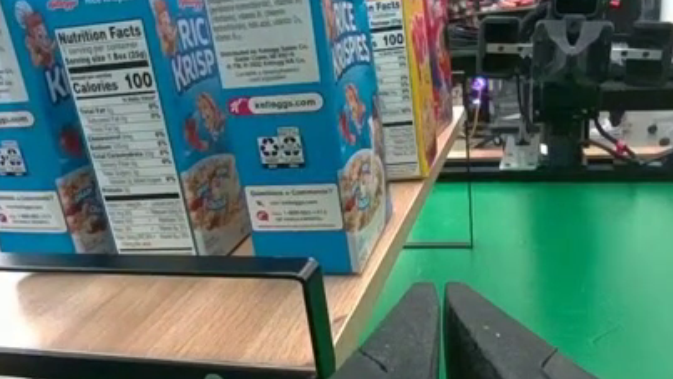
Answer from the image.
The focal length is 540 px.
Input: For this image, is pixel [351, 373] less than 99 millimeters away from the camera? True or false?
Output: true
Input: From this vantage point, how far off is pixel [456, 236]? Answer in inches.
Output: About 22.8 inches.
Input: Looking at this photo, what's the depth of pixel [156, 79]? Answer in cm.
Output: It's roughly 20.1 centimeters from the lens.
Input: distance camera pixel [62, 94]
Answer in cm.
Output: Approximately 22.1 centimeters.
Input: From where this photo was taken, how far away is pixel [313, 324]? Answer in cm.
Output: I'd say 15.0 centimeters.
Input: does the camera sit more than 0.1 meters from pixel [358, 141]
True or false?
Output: true
